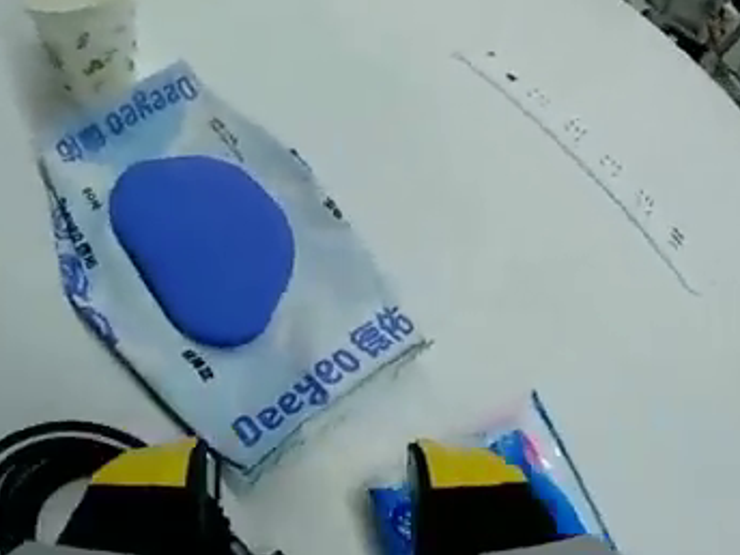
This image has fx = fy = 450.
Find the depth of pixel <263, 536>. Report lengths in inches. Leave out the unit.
6.3

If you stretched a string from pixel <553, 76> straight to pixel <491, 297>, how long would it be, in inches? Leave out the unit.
11.0

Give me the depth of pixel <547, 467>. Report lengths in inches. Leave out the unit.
8.0

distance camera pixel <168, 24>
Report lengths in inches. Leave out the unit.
11.7

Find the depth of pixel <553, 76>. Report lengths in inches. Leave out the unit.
15.5

